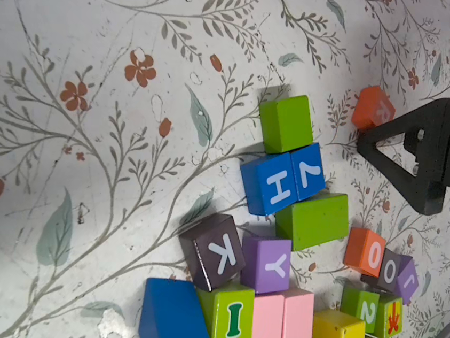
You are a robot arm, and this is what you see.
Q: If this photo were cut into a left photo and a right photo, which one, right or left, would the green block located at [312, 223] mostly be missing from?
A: left
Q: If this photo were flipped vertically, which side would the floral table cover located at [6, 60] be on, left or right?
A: left
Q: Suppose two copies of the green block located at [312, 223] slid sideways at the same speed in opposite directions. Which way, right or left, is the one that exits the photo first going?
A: right
